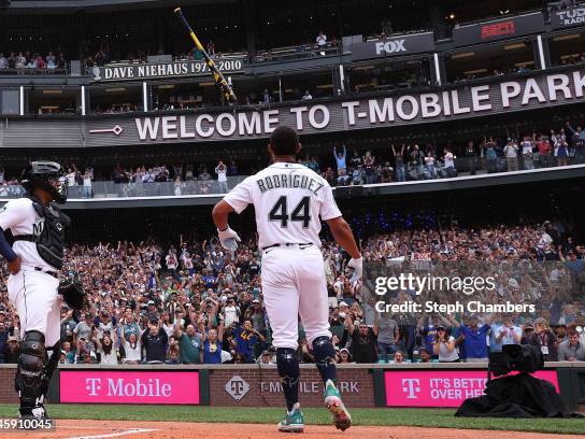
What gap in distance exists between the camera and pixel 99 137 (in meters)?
35.2

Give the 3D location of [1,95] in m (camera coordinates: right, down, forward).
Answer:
(-16.24, -6.94, 35.90)

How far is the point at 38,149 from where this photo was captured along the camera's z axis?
1381 inches

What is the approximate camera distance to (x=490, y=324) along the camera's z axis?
1244 centimetres

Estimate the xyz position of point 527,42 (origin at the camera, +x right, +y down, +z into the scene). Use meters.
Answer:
(12.06, -9.08, 32.55)

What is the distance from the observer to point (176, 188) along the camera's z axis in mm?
30065

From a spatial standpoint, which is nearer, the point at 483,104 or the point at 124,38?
the point at 483,104

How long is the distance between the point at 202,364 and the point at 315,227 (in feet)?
28.4

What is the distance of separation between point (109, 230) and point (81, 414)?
82.9ft

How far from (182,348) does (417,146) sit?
20343mm

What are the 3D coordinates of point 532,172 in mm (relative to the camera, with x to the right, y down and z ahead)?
(10355, -2016, 27313)

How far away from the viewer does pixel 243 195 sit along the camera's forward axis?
5.44 metres

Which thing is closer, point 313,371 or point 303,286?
point 303,286

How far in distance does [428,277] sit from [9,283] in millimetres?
9417

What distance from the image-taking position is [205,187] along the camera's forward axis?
2981 cm

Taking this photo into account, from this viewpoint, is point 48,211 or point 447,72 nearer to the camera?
point 48,211

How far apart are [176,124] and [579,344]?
26739 millimetres

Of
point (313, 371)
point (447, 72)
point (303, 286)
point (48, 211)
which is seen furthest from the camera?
point (447, 72)

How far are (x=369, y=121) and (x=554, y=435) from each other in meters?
27.7

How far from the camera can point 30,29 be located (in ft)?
129

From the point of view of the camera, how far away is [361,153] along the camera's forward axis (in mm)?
34847

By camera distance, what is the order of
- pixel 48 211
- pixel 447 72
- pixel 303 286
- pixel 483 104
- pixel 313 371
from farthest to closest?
pixel 447 72 → pixel 483 104 → pixel 313 371 → pixel 48 211 → pixel 303 286

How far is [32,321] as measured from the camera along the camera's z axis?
5.79 metres
